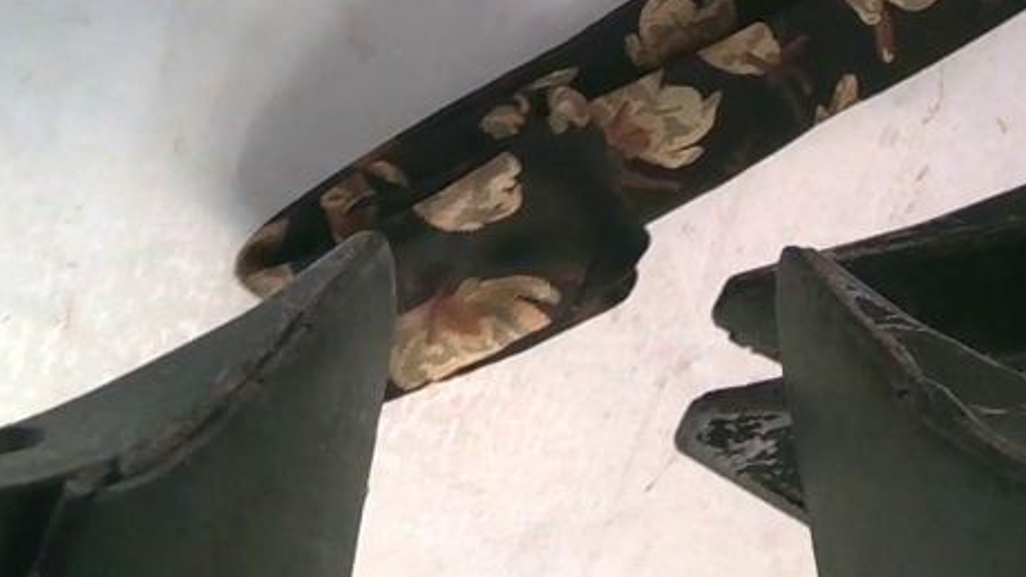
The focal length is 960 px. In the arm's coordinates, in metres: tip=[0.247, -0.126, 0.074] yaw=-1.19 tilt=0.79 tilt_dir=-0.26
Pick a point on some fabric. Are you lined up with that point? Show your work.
Fabric: pixel (517, 191)
Spot straight below the gripper: (507, 223)
Error right in the image ≈ 0.002 m
Error up in the image ≈ 0.005 m
Image right, in the arm's axes = (cos(yaw), sin(yaw)) = (cos(-1.19), sin(-1.19)) = (0.372, -0.928)
Image up, in the arm's axes = (-sin(yaw), cos(yaw)) = (0.928, 0.372)
Move = error right * image right + error up * image up = 0.002 * (0.372, -0.928) + 0.005 * (0.928, 0.372) = (0.005, 0.000) m
Goal = tip + move = (0.247, -0.126) + (0.005, 0.000) = (0.252, -0.126) m
Length of the move = sqrt(0.005^2 + 0.000^2) = 0.005 m
Lined up (within 0.02 m)? 0.005 < 0.02, so yes
